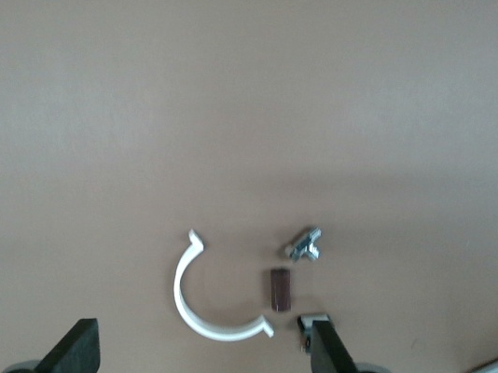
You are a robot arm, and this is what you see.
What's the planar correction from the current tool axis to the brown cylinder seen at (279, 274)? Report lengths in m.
right by 0.09 meters, then down by 0.07 meters

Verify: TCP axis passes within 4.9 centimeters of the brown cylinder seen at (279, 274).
no

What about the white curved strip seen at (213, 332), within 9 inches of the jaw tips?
no

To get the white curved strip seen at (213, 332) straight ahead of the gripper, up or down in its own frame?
down

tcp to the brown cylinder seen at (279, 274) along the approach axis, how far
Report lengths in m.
~0.36 meters

